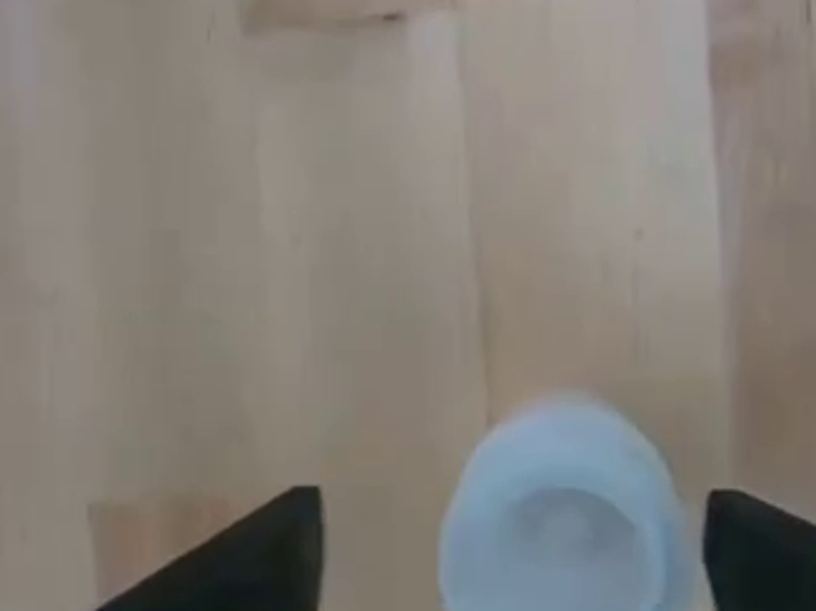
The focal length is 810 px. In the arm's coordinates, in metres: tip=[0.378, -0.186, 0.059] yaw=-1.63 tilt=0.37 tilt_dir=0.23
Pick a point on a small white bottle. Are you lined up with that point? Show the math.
Small white bottle: at (560, 544)
Going straight down, the gripper lands at: (518, 522)
Gap right in the image ≈ 0.005 m
Gap up in the image ≈ 0.001 m
Image right, in the arm's axes = (cos(yaw), sin(yaw)) = (cos(-1.63), sin(-1.63)) = (-0.059, -0.998)
Image up, in the arm's axes = (-sin(yaw), cos(yaw)) = (0.998, -0.059)
Move = gap right × image right + gap up × image up = 0.005 × (-0.059, -0.998) + 0.001 × (0.998, -0.059) = (0.001, -0.005) m
Target = tip + move = (0.378, -0.186) + (0.001, -0.005) = (0.379, -0.191) m
Length of the move = √(0.001² + (-0.005)²) = 0.005 m
Lined up (within 0.02 m)? 0.005 < 0.02, so yes
